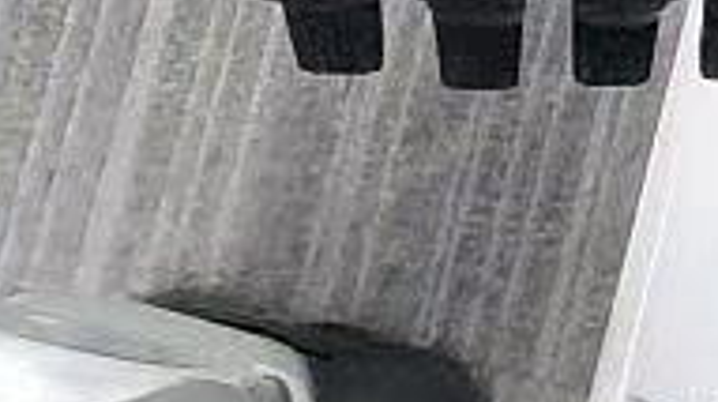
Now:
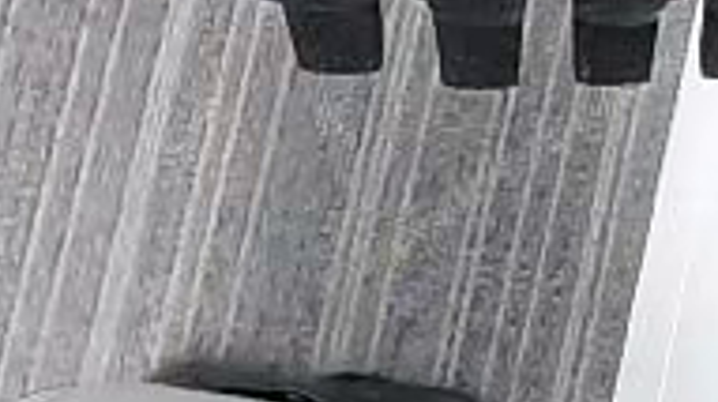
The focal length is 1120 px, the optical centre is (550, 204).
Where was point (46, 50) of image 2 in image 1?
out of view
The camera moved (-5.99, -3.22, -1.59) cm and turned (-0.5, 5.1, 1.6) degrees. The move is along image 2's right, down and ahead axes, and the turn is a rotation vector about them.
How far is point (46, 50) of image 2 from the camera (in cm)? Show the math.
Match in image 1: out of view, so can't triangulate
Depth ≈ 57.9 cm
